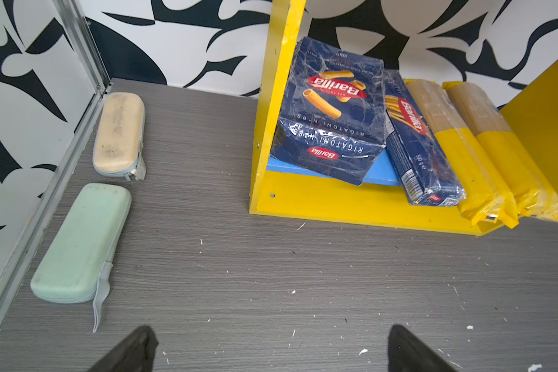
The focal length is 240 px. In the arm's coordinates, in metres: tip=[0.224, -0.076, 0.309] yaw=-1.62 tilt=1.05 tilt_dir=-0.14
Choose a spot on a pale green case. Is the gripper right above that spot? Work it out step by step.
Pale green case: at (70, 277)
Where the gripper would land: (232, 363)
Gap right in the image ≈ -0.225 m
Gap up in the image ≈ 0.090 m
Image right, in the arm's axes = (cos(yaw), sin(yaw)) = (cos(-1.62), sin(-1.62)) = (-0.049, -0.999)
Image up, in the arm's axes = (-sin(yaw), cos(yaw)) = (0.999, -0.049)
Move = gap right × image right + gap up × image up = -0.225 × (-0.049, -0.999) + 0.090 × (0.999, -0.049) = (0.101, 0.220) m
Goal = tip + move = (0.224, -0.076) + (0.101, 0.220) = (0.325, 0.144) m
Distance to move = √(0.101² + 0.220²) = 0.242 m
Lined up (within 0.02 m)? 0.242 ≥ 0.02, so no
